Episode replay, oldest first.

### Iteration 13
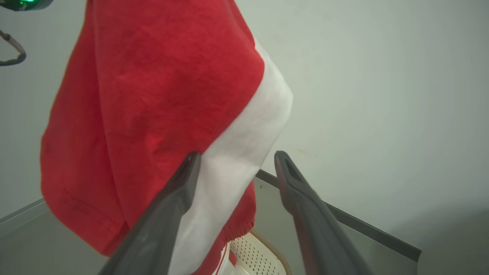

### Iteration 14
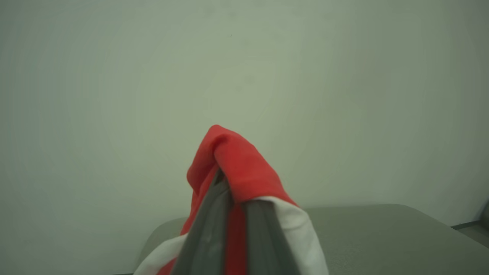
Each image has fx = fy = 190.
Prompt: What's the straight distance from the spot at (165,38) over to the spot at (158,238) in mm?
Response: 515

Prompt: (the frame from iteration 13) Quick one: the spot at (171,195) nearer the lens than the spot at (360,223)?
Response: yes

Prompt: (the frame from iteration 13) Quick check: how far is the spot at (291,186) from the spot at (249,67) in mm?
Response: 65

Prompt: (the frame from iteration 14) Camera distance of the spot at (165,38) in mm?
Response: 455

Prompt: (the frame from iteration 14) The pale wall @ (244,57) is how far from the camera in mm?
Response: 501

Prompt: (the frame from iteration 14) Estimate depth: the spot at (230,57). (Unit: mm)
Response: 495

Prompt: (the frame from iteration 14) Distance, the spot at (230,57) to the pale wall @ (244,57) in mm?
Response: 39

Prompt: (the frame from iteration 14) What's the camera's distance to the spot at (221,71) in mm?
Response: 504

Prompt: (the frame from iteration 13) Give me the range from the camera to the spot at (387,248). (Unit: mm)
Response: 552

